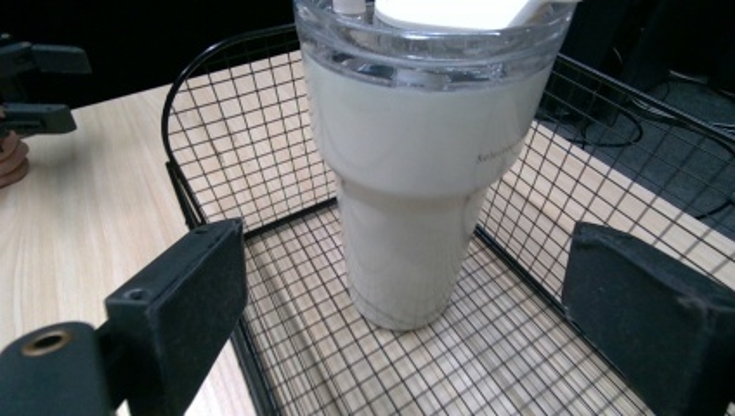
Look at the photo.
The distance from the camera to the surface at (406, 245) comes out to 18.5 cm.
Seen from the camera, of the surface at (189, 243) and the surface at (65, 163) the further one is the surface at (65, 163).
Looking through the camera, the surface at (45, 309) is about 27.8 cm away.
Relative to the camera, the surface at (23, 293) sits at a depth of 28.7 cm.
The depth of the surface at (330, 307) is 28.0 cm.
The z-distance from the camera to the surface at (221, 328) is 8.2 cm.
